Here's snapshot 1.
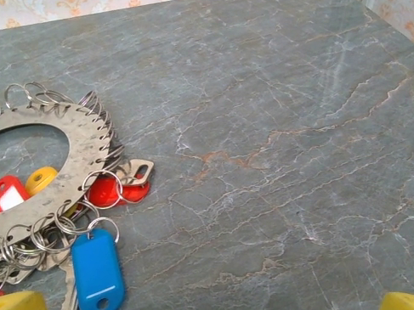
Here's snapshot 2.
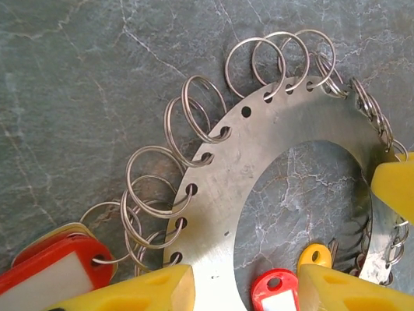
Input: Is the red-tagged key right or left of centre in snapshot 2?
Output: right
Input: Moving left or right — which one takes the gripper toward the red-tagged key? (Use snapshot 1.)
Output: left
